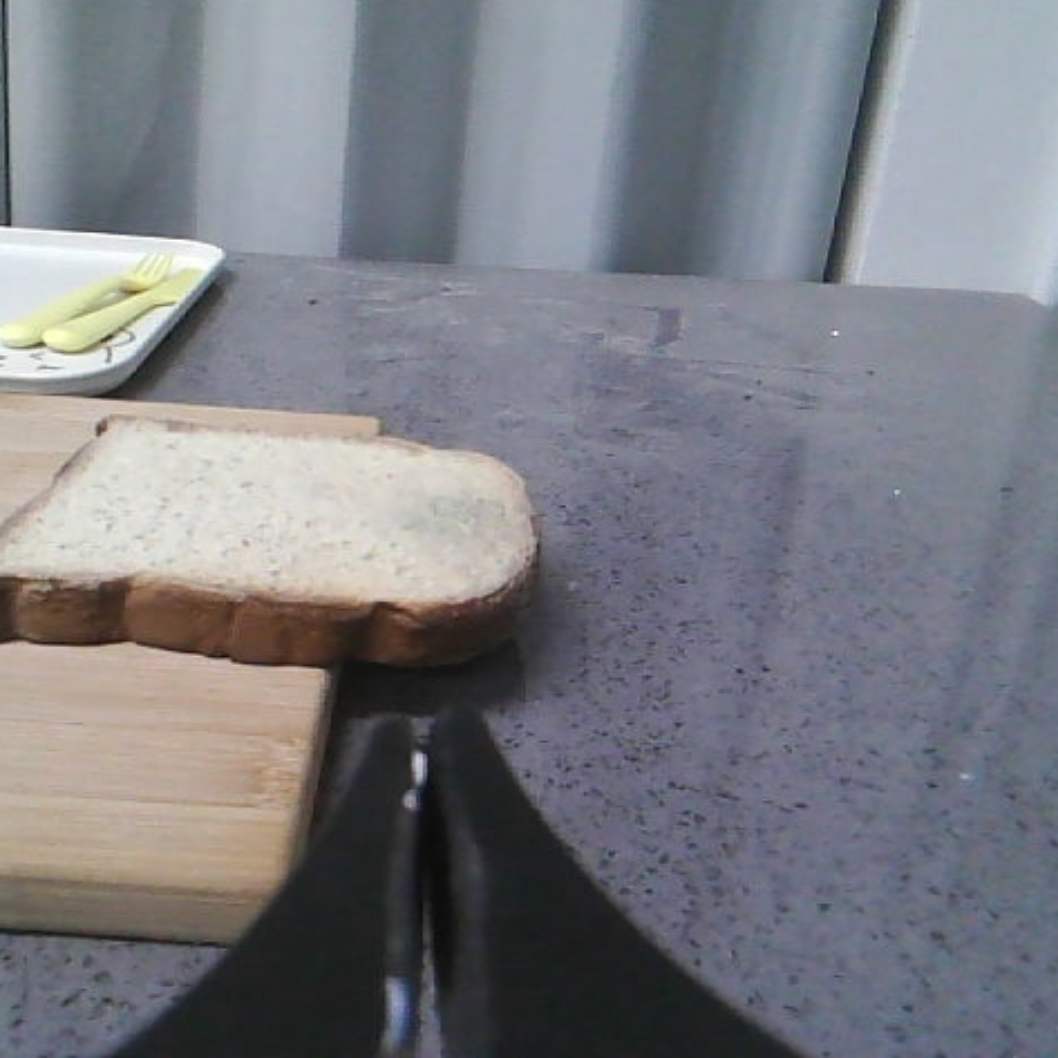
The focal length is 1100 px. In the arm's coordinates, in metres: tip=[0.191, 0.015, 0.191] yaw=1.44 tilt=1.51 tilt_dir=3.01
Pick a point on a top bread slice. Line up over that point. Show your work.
Top bread slice: pixel (191, 537)
Where the gripper would land: below the picture
Error right in the picture: about -0.063 m
Error up in the picture: about 0.163 m
Picture right, in the arm's axes = (cos(yaw), sin(yaw)) = (cos(1.44), sin(1.44)) = (0.130, 0.991)
Picture up, in the arm's axes = (-sin(yaw), cos(yaw)) = (-0.991, 0.130)
Move = error right * picture right + error up * picture up = -0.063 * (0.130, 0.991) + 0.163 * (-0.991, 0.130) = (-0.170, -0.041) m
Target = tip + move = (0.191, 0.015) + (-0.170, -0.041) = (0.021, -0.026) m
Distance to move = sqrt((-0.170)^2 + (-0.041)^2) = 0.175 m
Already lined up (within 0.02 m)? 0.175 >= 0.02, so no
